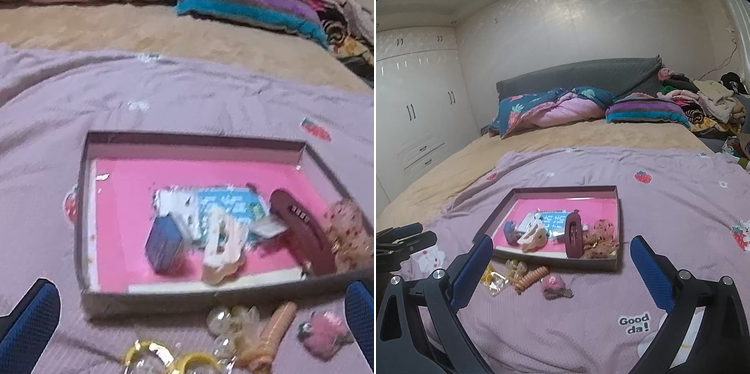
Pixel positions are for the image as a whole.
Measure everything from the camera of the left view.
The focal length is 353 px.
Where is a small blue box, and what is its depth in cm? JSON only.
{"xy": [164, 245], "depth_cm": 28.7}
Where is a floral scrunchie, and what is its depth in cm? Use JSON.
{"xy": [353, 231], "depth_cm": 35.1}
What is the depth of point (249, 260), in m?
0.337
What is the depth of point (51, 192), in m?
0.353
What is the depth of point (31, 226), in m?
0.313
